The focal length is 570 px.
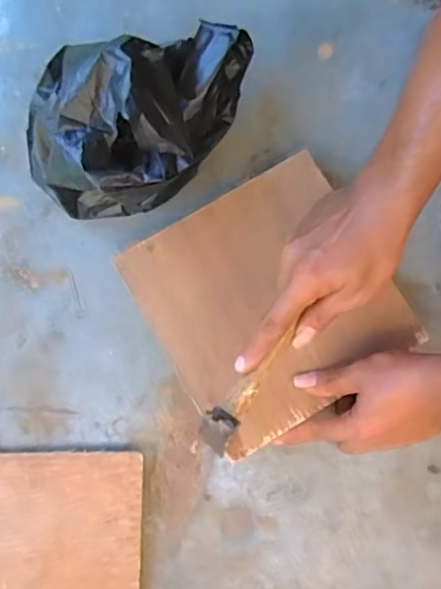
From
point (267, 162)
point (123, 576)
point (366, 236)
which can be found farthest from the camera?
point (267, 162)

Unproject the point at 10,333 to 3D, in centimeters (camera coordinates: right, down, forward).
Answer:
(-20.4, 3.7, 56.9)

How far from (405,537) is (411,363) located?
182 mm

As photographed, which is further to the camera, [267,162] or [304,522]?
[267,162]

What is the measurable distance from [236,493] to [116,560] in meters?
0.121

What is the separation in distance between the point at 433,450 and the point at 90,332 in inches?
14.12

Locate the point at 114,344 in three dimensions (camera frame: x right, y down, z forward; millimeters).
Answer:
(-104, 49, 568)

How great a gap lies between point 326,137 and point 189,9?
8.69 inches

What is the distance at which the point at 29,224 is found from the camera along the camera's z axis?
0.587 metres

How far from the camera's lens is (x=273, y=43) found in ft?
2.043

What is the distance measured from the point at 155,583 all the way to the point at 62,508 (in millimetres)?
107

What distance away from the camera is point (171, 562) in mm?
532

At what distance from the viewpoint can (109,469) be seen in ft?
1.755

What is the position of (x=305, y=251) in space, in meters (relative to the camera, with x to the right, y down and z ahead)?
(0.064, -0.032, 0.423)

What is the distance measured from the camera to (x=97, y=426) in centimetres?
55.3

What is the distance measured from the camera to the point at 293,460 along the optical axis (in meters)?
0.546

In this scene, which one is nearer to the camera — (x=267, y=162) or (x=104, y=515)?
(x=104, y=515)

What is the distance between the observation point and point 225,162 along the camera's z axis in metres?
0.605

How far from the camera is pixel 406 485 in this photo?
1.793ft

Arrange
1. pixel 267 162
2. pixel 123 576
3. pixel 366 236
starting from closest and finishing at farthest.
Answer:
pixel 366 236
pixel 123 576
pixel 267 162

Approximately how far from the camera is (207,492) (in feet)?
1.785

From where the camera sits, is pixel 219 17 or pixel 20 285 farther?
pixel 219 17

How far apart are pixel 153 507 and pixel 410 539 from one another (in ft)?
0.793
